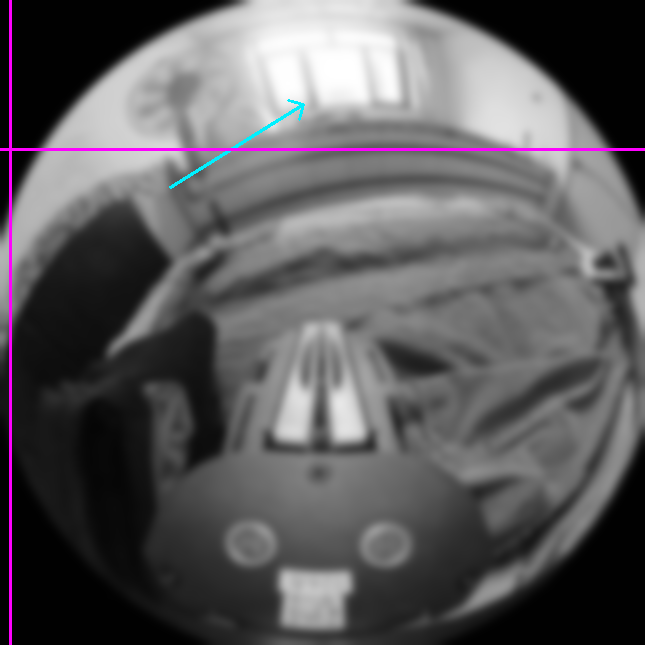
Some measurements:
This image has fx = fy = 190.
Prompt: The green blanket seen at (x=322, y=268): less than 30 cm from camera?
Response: No.

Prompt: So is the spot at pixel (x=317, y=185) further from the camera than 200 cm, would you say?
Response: No.

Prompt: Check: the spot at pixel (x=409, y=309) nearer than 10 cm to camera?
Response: No.

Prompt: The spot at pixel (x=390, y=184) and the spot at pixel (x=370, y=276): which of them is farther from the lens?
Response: The spot at pixel (x=390, y=184).

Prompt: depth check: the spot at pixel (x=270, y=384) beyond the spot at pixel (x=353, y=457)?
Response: Yes.

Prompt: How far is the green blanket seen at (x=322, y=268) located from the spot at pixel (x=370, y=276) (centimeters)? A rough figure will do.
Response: 11 cm.

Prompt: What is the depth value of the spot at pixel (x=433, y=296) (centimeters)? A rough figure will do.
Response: 30 cm.

